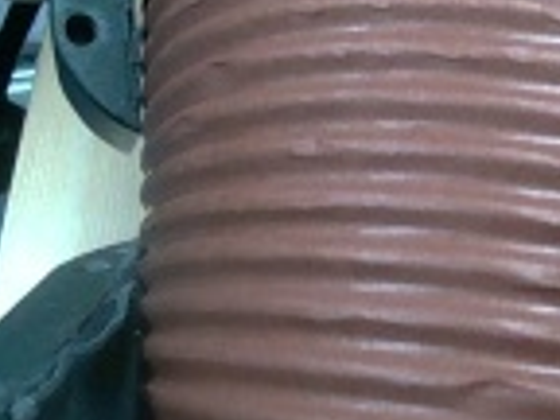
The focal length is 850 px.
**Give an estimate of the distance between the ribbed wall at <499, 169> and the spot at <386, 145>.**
0.3 in.

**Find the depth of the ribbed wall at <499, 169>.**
2.4 in.

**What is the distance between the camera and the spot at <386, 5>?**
2.6 in.

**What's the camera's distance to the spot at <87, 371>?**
2.9 in.

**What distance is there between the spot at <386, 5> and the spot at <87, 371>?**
1.6 in.

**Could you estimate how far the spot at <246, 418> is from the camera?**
2.5 in.

